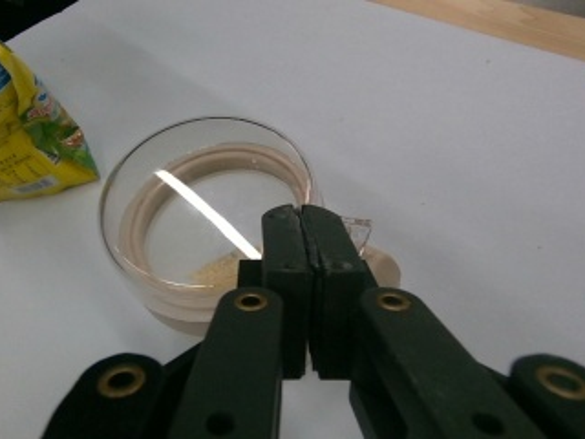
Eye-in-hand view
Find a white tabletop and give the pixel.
472,145
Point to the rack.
No rack in view.
